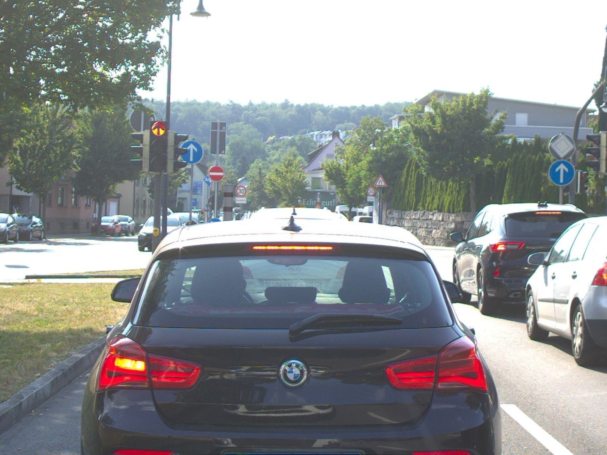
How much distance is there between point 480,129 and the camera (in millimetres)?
61310

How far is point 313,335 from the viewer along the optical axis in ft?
16.0

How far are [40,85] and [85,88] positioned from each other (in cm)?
112

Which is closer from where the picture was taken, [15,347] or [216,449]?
[216,449]

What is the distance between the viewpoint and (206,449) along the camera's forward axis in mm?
4837

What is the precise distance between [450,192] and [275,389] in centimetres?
6621

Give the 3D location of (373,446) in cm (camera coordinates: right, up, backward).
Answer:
(26, -81, -485)

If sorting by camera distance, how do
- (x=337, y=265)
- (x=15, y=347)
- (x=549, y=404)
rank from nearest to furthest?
(x=337, y=265), (x=549, y=404), (x=15, y=347)

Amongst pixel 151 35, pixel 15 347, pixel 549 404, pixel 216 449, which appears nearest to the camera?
pixel 216 449

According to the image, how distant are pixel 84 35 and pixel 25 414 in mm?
8275

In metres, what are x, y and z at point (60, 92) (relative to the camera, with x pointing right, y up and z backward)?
(-3.15, 1.74, -16.83)

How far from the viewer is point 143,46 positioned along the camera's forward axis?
16450mm

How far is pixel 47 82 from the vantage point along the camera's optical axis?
15919 mm

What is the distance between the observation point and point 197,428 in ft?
15.9

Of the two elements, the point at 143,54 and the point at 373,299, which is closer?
the point at 373,299

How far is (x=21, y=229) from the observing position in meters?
66.4

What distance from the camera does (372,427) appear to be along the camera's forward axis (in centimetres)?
487

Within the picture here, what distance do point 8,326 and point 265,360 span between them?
10.8 m

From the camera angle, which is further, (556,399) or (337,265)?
(556,399)

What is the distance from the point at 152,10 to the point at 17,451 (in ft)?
31.0

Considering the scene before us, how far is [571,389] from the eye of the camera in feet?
36.6

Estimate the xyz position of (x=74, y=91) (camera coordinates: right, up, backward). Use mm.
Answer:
(-3043, 1789, -17225)

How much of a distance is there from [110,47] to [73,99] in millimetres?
3750
